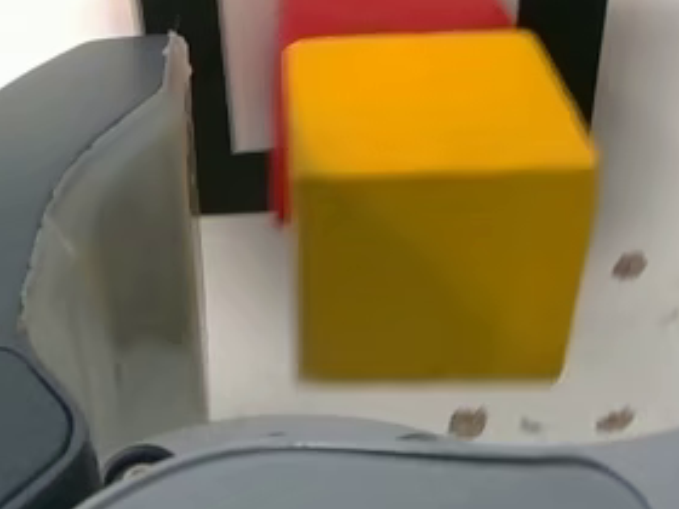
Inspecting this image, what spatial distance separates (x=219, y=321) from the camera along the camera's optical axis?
0.816ft

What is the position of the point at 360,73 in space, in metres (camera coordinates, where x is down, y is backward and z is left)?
(-0.028, -0.146, -0.003)

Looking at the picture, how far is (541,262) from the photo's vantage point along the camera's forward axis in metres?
0.138

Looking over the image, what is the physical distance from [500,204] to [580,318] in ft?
0.436

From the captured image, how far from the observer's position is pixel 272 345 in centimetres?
25.6

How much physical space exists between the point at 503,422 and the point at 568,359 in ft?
0.091

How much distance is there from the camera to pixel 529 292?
0.464ft

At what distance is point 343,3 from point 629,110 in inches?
3.14

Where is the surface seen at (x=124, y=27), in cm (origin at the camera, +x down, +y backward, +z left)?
(-4.8, -19.4, 4.5)

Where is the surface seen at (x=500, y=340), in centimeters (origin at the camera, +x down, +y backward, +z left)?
(1.2, -14.6, -2.3)

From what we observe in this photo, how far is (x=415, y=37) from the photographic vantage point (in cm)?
15.5

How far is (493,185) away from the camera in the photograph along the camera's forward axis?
130mm

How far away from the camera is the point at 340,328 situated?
0.142 metres

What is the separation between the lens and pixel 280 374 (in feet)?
0.863

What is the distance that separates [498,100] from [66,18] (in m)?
0.099

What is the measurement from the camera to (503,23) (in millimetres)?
168
